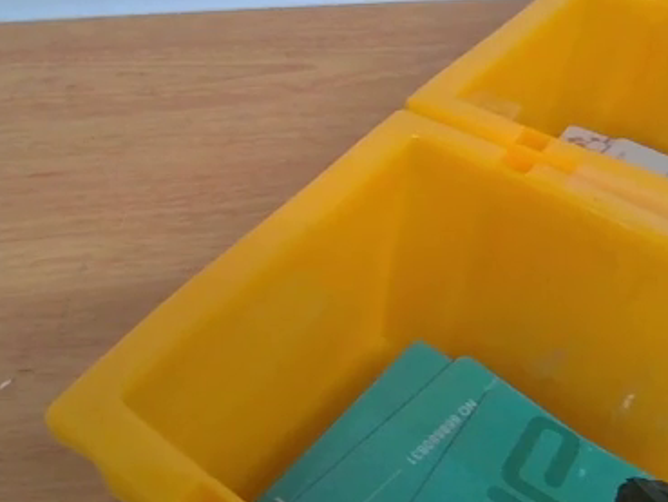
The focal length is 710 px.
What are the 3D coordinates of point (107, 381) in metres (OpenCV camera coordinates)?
(-0.038, 0.022, 0.117)

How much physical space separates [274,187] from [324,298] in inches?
4.93

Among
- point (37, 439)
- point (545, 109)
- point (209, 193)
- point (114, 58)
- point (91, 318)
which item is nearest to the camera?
point (37, 439)

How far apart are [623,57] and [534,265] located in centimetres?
11.9

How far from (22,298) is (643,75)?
9.00 inches

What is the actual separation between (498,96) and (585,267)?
0.07 m

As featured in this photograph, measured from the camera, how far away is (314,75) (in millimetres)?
351

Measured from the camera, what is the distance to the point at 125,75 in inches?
13.46

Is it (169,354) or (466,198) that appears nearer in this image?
(169,354)

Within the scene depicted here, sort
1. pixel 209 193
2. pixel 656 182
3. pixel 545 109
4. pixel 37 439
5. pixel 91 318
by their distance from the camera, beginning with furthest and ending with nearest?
pixel 209 193 → pixel 545 109 → pixel 91 318 → pixel 37 439 → pixel 656 182

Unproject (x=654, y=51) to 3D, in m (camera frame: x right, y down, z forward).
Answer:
(0.109, -0.068, 0.253)

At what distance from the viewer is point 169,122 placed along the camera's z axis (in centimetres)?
31.4

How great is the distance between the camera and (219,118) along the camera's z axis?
31.8cm

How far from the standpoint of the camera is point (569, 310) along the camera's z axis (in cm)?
17.9

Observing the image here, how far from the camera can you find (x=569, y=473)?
0.18 meters

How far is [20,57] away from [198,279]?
0.27m

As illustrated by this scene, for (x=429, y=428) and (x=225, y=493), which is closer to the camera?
(x=225, y=493)

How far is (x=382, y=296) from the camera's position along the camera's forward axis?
0.20m

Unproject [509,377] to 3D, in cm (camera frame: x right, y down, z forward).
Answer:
(4.8, 3.5, 20.0)

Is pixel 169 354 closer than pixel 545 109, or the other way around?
pixel 169 354

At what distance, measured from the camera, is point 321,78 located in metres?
0.35

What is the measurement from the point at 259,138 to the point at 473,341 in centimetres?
14.9

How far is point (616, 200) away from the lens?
0.534ft
